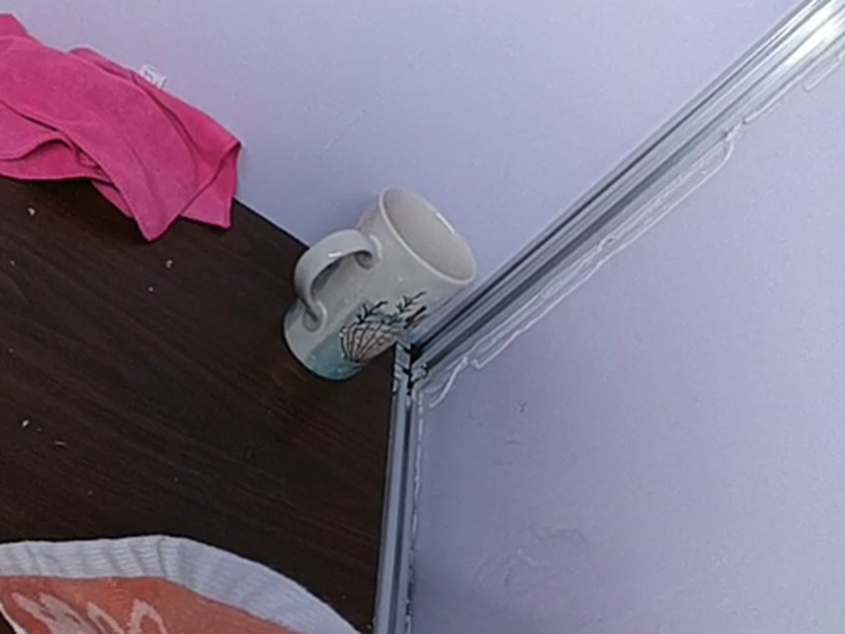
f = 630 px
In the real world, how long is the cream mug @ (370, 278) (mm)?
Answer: Maybe 155 millimetres.
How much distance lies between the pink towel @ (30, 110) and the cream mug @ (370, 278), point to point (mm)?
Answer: roughly 290 millimetres
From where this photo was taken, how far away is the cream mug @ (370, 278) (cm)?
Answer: I'd estimate 43 centimetres.
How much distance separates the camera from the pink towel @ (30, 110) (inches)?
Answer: Around 16 inches.
